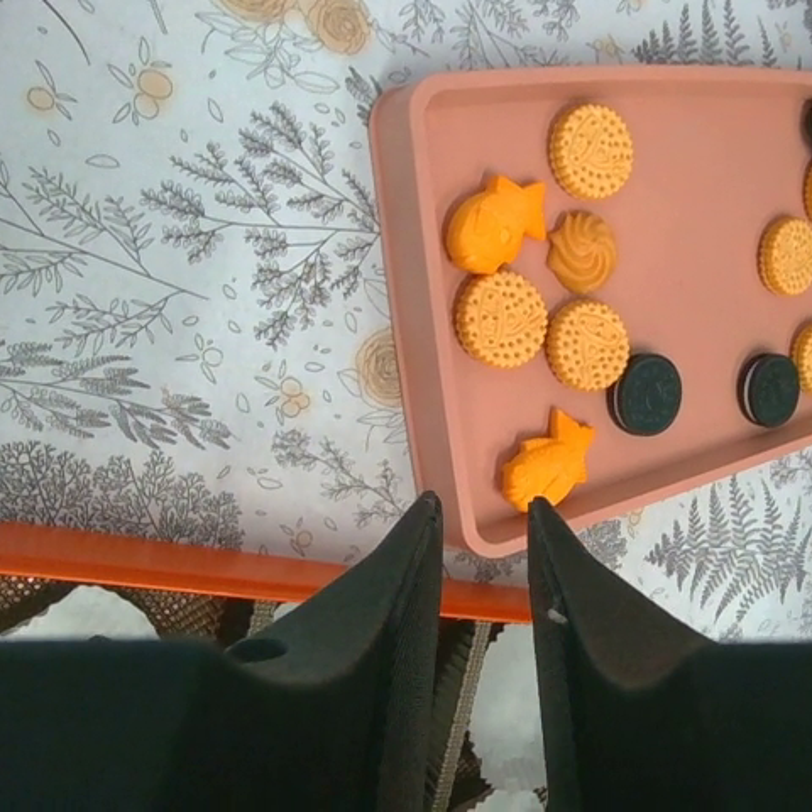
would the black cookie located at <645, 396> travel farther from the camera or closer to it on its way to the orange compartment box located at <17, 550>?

Closer

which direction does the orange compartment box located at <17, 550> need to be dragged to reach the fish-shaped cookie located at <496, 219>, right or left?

Right

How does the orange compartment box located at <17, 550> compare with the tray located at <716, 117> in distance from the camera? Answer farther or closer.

Closer

